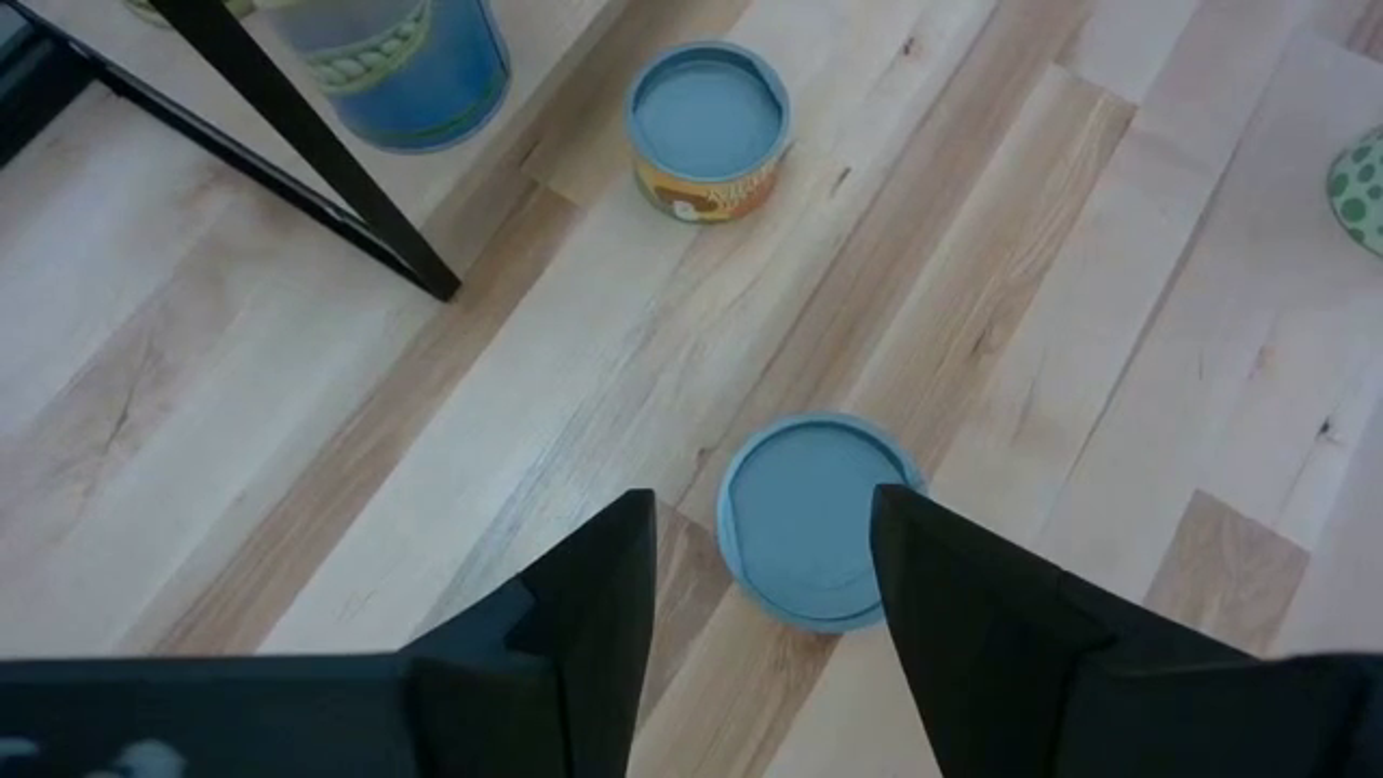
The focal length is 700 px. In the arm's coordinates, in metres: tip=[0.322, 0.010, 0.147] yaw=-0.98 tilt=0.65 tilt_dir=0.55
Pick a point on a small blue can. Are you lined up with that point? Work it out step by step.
Small blue can: pixel (405, 57)
Spot straight below the gripper: (724, 561)
Gap right in the picture ≈ -0.098 m
Gap up in the picture ≈ 0.146 m
Picture right, in the arm's axes = (cos(yaw), sin(yaw)) = (cos(-0.98), sin(-0.98)) = (0.557, -0.830)
Picture up, in the arm's axes = (-sin(yaw), cos(yaw)) = (0.830, 0.557)
Move = gap right * picture right + gap up * picture up = -0.098 * (0.557, -0.830) + 0.146 * (0.830, 0.557) = (0.067, 0.163) m
New position = tip + move = (0.322, 0.010) + (0.067, 0.163) = (0.389, 0.173) m
Distance to move = sqrt(0.067^2 + 0.163^2) = 0.176 m
Lined up (within 0.02 m)? 0.176 >= 0.02, so no
